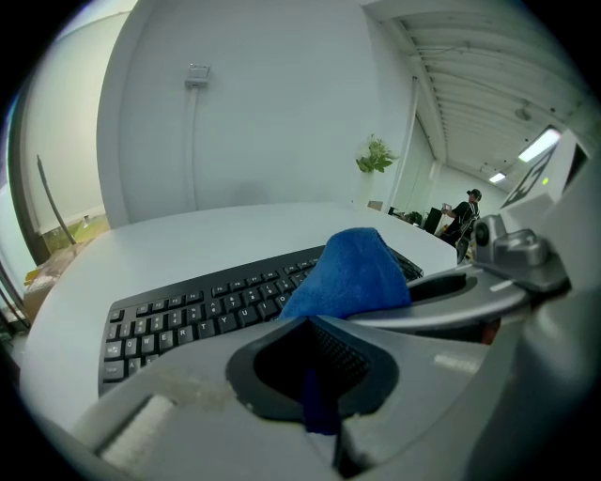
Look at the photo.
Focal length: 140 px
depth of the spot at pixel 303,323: 9.4 cm.
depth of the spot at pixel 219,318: 10.5 cm.
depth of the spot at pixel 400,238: 39.1 cm.
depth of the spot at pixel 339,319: 9.5 cm.
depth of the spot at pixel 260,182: 60.5 cm.
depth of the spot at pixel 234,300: 12.3 cm.
